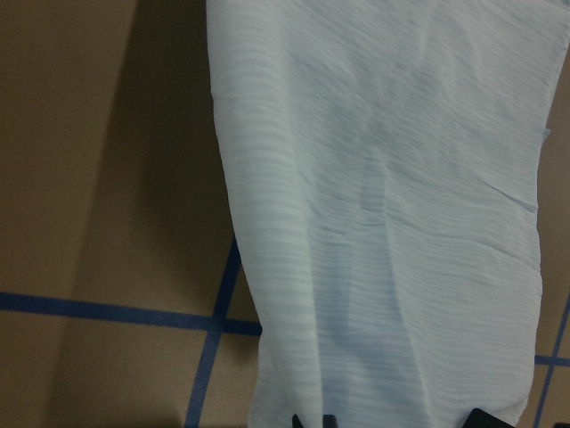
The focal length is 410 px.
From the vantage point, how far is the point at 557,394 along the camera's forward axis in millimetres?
445

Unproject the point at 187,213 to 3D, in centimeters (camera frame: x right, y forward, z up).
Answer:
(-5.9, 25.1, 0.2)

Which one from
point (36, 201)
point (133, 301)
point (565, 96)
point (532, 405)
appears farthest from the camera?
point (532, 405)

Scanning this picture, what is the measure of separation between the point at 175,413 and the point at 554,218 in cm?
37.5

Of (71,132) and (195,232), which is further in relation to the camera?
(195,232)

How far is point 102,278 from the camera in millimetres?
237

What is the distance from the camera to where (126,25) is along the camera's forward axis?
0.747 ft

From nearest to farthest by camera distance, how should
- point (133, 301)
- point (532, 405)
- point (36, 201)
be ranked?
point (36, 201) → point (133, 301) → point (532, 405)

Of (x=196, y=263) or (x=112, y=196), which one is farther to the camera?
(x=196, y=263)

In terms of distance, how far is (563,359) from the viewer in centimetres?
43.9

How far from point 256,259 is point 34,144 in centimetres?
13.6

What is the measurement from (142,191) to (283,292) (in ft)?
0.36

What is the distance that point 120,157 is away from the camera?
232 mm

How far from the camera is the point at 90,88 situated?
223mm

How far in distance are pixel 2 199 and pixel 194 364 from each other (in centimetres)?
14.6

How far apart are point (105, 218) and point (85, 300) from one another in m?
0.05

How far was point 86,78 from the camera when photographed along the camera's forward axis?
22.2 centimetres

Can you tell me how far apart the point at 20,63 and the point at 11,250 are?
3.81 inches

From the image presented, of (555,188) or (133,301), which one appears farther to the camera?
(555,188)

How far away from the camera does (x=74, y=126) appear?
0.22m

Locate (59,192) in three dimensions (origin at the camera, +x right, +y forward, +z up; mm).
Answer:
(-122, 223, 13)

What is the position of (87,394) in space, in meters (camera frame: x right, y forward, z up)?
(-0.115, 0.239, -0.103)

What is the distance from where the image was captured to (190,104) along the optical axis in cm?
24.4
